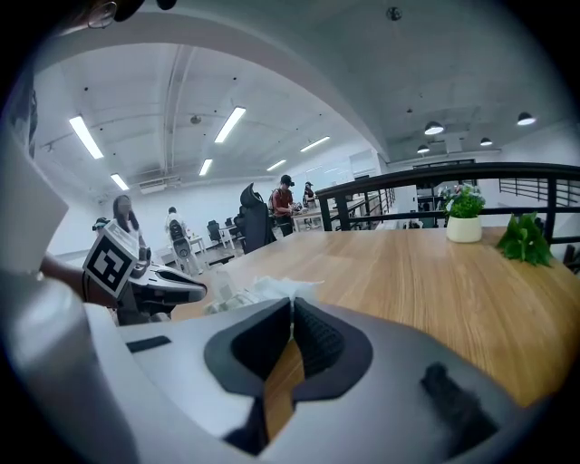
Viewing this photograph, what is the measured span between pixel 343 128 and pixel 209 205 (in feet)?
19.721

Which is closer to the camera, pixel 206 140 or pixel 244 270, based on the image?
pixel 244 270

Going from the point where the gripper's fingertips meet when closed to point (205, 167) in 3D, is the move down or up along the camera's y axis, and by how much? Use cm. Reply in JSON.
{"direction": "up", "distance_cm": 211.6}

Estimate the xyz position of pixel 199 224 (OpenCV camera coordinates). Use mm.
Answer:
(-3791, -299, 4992)

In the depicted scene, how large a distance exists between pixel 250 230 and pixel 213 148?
15.440ft

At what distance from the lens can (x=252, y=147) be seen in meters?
4.770

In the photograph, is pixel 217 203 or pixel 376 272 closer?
pixel 376 272

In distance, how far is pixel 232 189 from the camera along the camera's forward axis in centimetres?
570.2

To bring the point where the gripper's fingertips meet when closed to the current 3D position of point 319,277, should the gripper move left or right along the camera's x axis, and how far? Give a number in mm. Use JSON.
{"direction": "right", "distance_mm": 79}

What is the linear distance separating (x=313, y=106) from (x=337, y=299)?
15.949 feet

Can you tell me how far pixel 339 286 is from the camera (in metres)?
0.293

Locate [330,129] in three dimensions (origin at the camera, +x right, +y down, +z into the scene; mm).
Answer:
(1401, -3782, 4266)

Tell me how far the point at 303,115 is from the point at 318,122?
870 mm

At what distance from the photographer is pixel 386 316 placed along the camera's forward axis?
176 mm

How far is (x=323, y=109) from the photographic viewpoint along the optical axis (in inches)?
131.30

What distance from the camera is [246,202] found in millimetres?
1101

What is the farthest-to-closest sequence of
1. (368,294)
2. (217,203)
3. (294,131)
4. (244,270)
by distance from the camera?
(217,203) → (294,131) → (244,270) → (368,294)

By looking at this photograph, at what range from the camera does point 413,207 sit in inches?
201.37

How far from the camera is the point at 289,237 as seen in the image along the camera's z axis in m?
0.880

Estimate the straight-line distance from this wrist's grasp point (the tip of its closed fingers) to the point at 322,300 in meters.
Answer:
0.192

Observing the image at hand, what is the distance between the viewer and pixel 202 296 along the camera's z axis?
19.4 centimetres

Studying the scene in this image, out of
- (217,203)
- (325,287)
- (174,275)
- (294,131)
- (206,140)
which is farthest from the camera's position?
(217,203)

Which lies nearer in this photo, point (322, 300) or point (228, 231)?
point (322, 300)

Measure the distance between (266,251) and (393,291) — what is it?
1.915 ft

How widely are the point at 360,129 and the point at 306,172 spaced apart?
3.576m

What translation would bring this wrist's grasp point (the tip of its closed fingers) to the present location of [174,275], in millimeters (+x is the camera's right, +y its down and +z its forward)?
(-198, 23, 83)

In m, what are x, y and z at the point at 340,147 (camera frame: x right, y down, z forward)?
(1.803, -3.173, 4.522)
